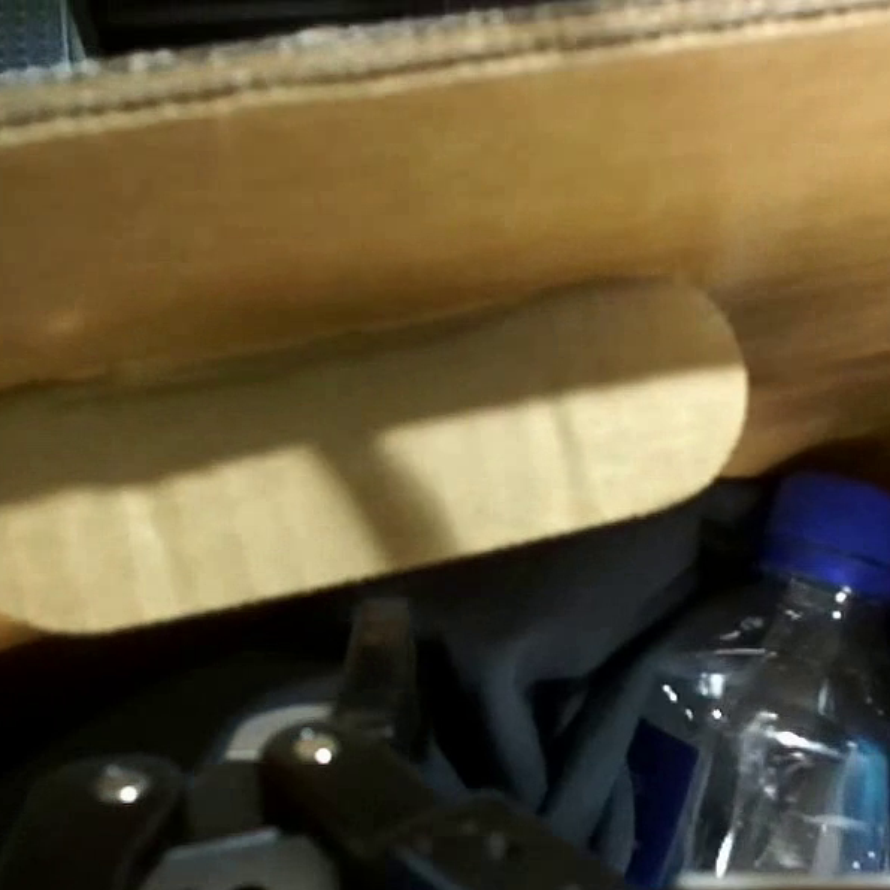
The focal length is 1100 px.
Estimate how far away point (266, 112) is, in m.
0.10
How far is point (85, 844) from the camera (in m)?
0.10
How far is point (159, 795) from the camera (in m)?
0.11
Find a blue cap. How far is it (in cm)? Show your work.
Location: (839, 535)
Endpoints: (828, 584), (855, 481)
Size in the image = sqrt((855 - 828)^2 + (584 - 481)^2) = 106 px
Actual size: about 2.2 cm
Depth = focal length * actual size / size in the image = 1100 * 2.2 / 106 = 22.8 cm
